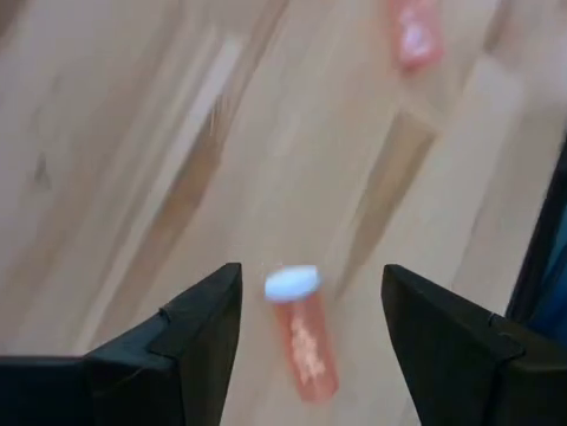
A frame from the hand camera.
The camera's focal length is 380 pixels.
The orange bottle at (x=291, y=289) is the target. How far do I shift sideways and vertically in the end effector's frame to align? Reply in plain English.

To center the orange bottle at (x=291, y=289) on the tool axis, the gripper moves 0.007 meters to the left and 0.046 meters down.

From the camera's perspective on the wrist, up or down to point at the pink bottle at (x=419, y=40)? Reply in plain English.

To face the pink bottle at (x=419, y=40) head-on, the arm should shift in its camera frame up.

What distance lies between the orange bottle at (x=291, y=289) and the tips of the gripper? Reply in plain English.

The gap from the gripper tips to the orange bottle at (x=291, y=289) is around 0.087 meters.

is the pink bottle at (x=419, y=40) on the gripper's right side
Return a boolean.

True

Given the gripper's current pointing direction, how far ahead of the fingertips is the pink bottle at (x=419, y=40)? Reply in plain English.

Looking down the gripper's axis, the fingertips are behind the pink bottle at (x=419, y=40) by 0.157 meters.

